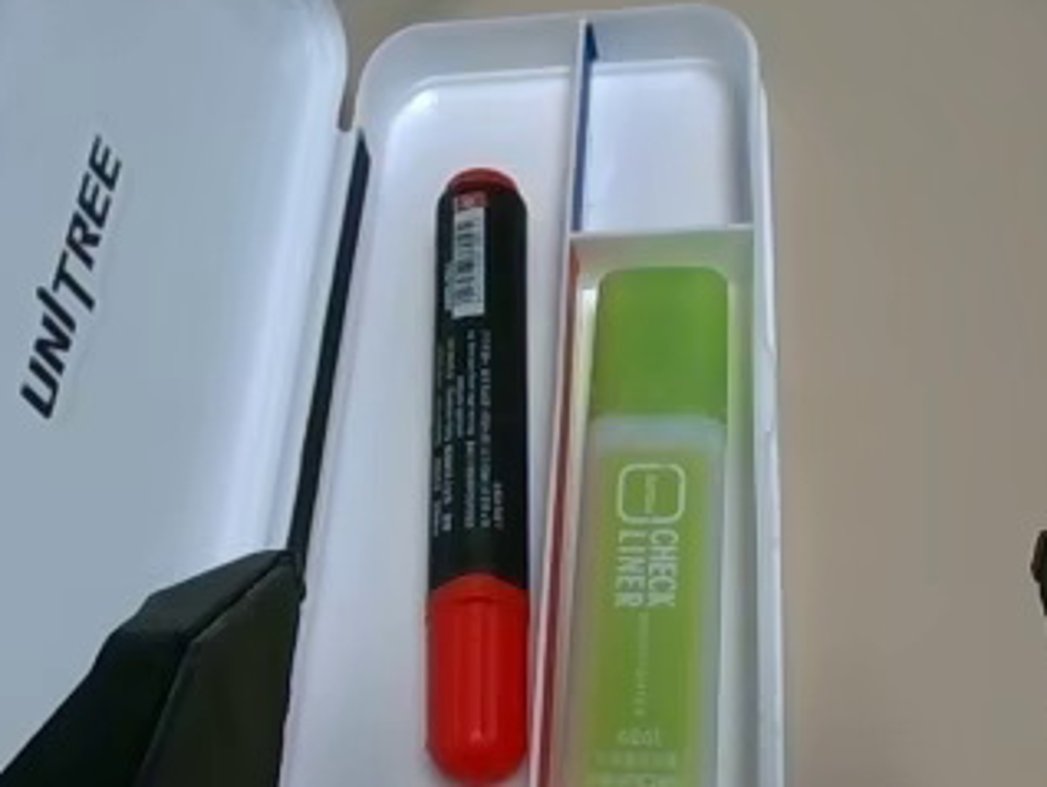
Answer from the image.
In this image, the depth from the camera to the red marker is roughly 21.1 cm.
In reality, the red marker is 1.6 cm wide.
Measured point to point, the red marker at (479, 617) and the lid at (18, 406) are 7.6 cm apart.
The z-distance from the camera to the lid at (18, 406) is 18.9 cm.
